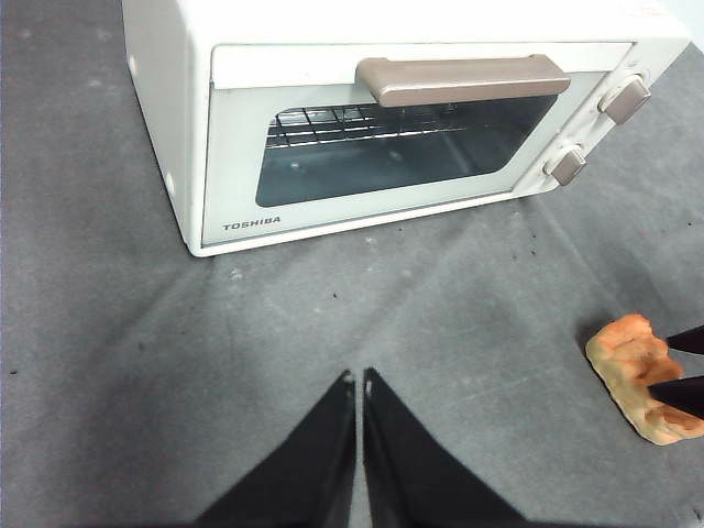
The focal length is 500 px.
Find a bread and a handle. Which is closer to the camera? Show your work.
Bread: pixel (631, 360), depth ≈ 40.8 cm
Handle: pixel (399, 83), depth ≈ 25.1 cm
Comparison: 25.1 < 40.8
Closer to the camera: handle
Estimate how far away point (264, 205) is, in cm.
33.7
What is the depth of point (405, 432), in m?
0.087
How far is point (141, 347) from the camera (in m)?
0.334
